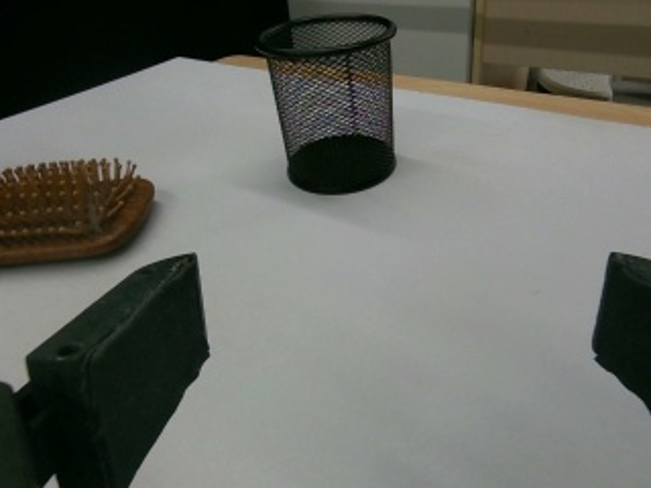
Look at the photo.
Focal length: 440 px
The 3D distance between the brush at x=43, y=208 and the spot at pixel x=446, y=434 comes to 10.5in.
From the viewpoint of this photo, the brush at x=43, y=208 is 11.2in away.
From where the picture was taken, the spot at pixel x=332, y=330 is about 8.3in away.
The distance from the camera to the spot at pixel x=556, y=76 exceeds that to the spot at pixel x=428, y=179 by 55.3in.
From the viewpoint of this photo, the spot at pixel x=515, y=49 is 52.1in away.
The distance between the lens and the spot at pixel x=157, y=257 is 11.0in.
